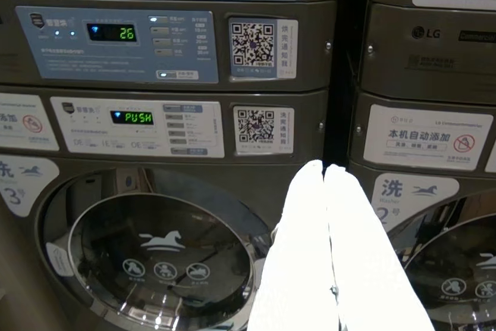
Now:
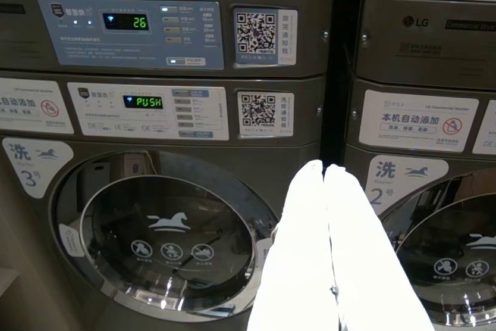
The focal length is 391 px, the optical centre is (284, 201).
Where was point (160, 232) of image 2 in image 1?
[153, 251]
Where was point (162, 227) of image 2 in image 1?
[155, 246]
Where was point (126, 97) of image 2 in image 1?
[114, 113]
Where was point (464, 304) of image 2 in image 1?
[473, 323]
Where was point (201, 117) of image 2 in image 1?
[195, 133]
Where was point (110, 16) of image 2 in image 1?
[94, 27]
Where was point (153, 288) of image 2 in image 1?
[146, 307]
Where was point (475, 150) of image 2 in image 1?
[488, 168]
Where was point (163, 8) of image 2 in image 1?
[152, 18]
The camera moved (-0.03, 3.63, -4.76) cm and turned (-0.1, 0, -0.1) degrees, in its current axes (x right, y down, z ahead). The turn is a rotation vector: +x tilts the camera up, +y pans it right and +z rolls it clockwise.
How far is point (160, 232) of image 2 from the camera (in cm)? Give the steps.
Match in image 1: (153, 251)
Lens distortion: small
With the camera's turn undone = (153, 251) rotated by (0.1, 0, 0.1) degrees = (153, 250)
Shift in y = 250 - 232 = 18 px
Pixels from centre = 250 - 201 = 49 px
Depth = (focal length * move down - pixels from centre * move ahead) / shift = (391 * 3.63 - 49 * (-4.76)) / 18 = (1419.33 - (-233.24)) / 18 = 1652.57 / 18 = 91.8 cm
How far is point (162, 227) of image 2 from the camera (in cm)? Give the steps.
Match in image 1: (155, 246)
Lens distortion: small
With the camera's turn undone = (155, 246) rotated by (0.1, 0, 0.1) degrees = (155, 245)
Shift in y = 245 - 227 = 18 px
Pixels from centre = 245 - 201 = 44 px
Depth = (focal length * move down - pixels from centre * move ahead) / shift = (391 * 3.63 - 44 * (-4.76)) / 18 = (1419.33 - (-209.44)) / 18 = 1628.77 / 18 = 90.5 cm
